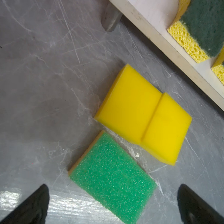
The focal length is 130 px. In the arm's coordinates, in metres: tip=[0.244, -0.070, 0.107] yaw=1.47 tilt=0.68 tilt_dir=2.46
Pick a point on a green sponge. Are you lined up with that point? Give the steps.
Green sponge: at (112, 181)
Going straight down, the gripper lands at: (87, 166)
Error right in the picture ≈ 0.032 m
Error up in the picture ≈ -0.021 m
Picture right, in the arm's axes = (cos(yaw), sin(yaw)) = (cos(1.47), sin(1.47)) = (0.101, 0.995)
Picture up, in the arm's axes = (-sin(yaw), cos(yaw)) = (-0.995, 0.101)
Move = error right × picture right + error up × picture up = 0.032 × (0.101, 0.995) + (-0.021) × (-0.995, 0.101) = (0.024, 0.030) m
Goal = tip + move = (0.244, -0.070) + (0.024, 0.030) = (0.268, -0.040) m
Distance to move = √(0.024² + 0.030²) = 0.038 m
Lined up (within 0.02 m)? 0.038 ≥ 0.02, so no
